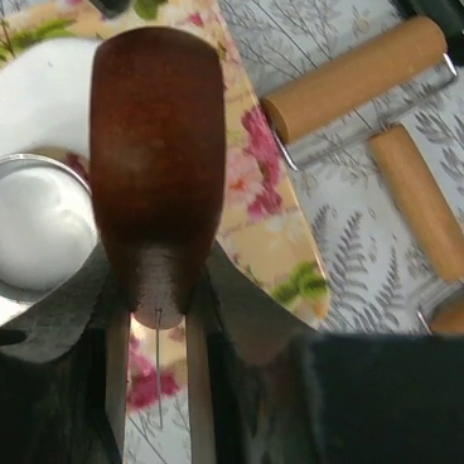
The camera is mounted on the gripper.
If I pad the canvas so the brown wooden handle at (399, 160) ends up centred, which side needs no padding, right or left?
left
Which would a vertical shutter slit moving right-to-left across the frame expose last, the dark wooden handle at (158, 124) or the brown wooden handle at (399, 160)?
the dark wooden handle
Between the dark wooden handle at (158, 124) and the image centre, which has the smaller pixel x-coordinate, the centre or the object?
the object
